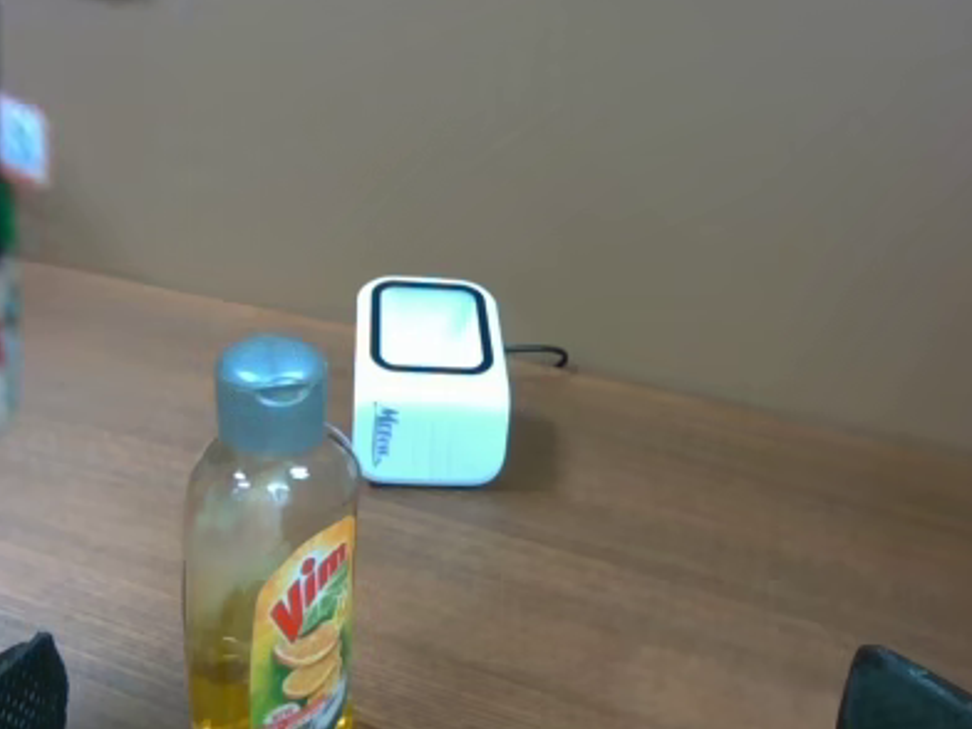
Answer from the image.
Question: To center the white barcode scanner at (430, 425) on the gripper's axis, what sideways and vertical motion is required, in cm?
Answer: left 1.5 cm; down 13.6 cm

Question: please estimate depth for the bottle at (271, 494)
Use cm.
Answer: about 22.9 cm

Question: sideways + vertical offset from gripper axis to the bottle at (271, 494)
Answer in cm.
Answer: left 5.2 cm; down 5.1 cm

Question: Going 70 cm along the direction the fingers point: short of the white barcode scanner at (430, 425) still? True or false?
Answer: false

